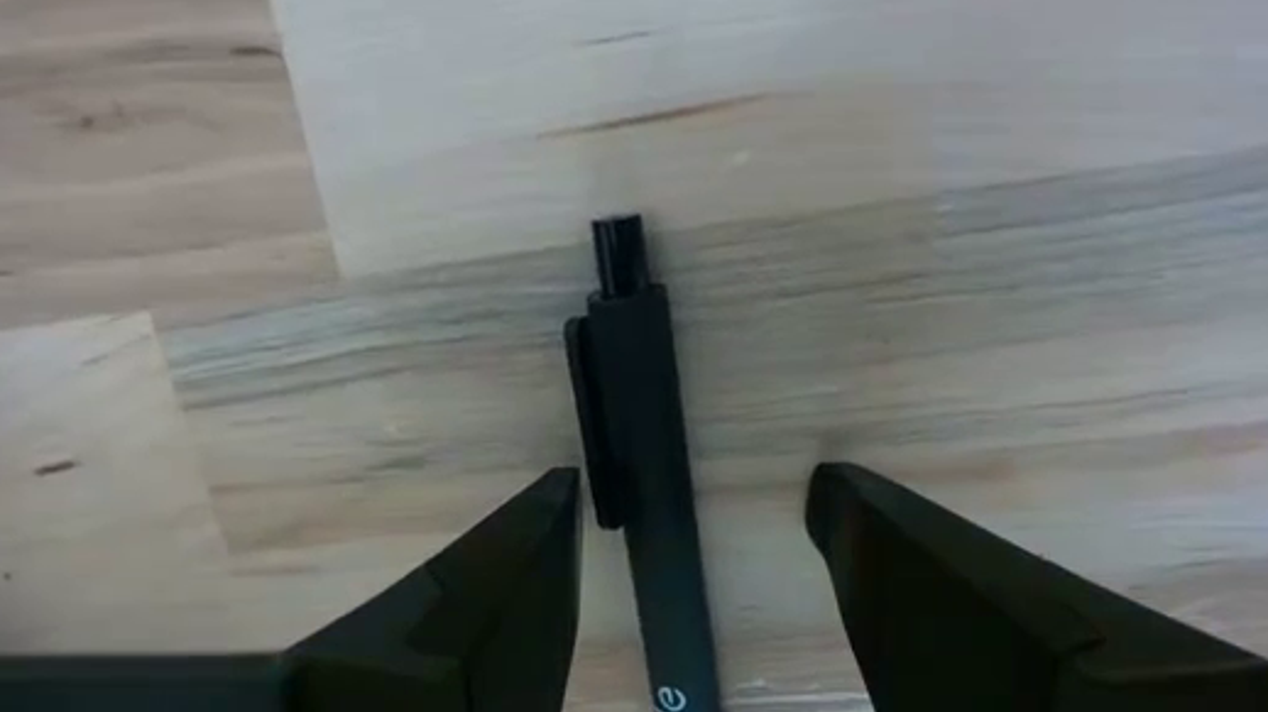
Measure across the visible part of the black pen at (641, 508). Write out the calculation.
Physical span ~ 1.3 cm
Edges: (596, 514), (690, 502)
Span in pixels = sqrt((690 - 596)**2 + (514 - 502)**2) = 95 px
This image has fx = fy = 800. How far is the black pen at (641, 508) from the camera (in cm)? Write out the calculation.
Distance = focal length * physical span / span in pixels = 800 * 1.3 / 95 = 10.9 cm
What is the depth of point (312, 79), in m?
0.101
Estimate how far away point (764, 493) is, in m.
0.111
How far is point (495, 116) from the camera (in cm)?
10.0
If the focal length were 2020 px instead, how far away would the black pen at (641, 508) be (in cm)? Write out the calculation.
Distance = focal length * physical span / span in pixels = 2020 * 1.3 / 95 = 27.6 cm
